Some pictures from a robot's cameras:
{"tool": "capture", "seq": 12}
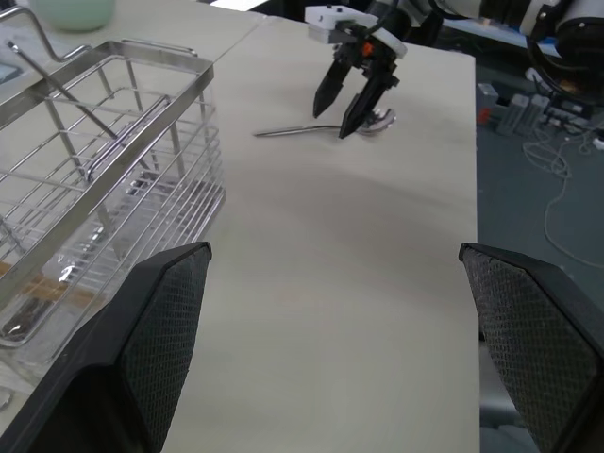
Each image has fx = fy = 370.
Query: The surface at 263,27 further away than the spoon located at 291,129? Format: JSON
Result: {"estimate": true}
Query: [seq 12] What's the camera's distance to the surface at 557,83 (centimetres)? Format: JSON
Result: {"estimate_cm": 33.1}
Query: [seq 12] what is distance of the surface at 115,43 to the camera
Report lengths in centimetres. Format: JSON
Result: {"estimate_cm": 27.2}
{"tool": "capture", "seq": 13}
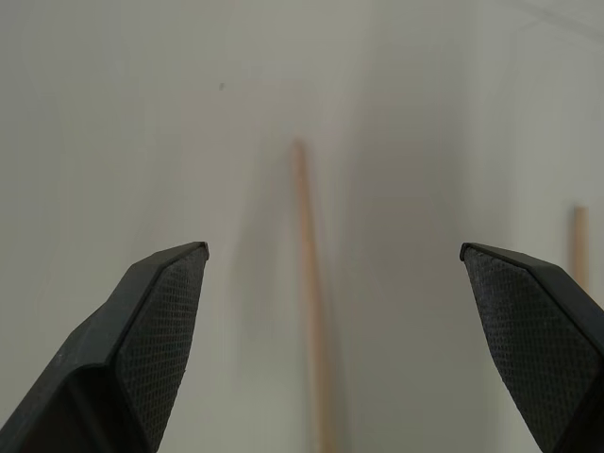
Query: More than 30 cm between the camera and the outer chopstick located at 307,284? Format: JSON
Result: {"estimate": false}
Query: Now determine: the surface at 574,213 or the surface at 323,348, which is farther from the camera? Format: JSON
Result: {"estimate": "surface at 574,213"}
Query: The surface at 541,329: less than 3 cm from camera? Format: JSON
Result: {"estimate": false}
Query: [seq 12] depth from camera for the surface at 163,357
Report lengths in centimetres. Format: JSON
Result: {"estimate_cm": 7.0}
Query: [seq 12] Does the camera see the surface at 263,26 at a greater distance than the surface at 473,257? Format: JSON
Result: {"estimate": true}
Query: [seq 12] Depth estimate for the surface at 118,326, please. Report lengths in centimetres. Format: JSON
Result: {"estimate_cm": 6.1}
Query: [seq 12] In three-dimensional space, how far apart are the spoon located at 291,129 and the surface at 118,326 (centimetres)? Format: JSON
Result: {"estimate_cm": 40.7}
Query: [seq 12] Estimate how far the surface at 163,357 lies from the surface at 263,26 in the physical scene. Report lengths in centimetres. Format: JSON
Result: {"estimate_cm": 72.6}
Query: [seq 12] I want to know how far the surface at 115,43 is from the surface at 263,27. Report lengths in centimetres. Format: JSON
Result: {"estimate_cm": 46.9}
